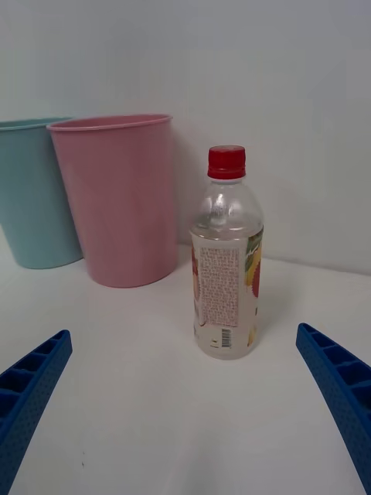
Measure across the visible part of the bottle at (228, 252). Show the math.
Physical size ≈ 6.2 cm
Edges: (192, 250), (260, 254)
Size in the image = sqrt((260 - 192)^2 + (254 - 250)^2) = 68 px
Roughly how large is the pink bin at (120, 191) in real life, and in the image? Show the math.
Physical size ≈ 26.6 cm
Edges: (109, 117), (118, 286)
Size in the image = sqrt((118 - 109)^2 + (286 - 117)^2) = 169 px
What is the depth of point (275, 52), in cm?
36.9
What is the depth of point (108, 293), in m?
0.432
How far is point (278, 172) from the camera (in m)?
0.430
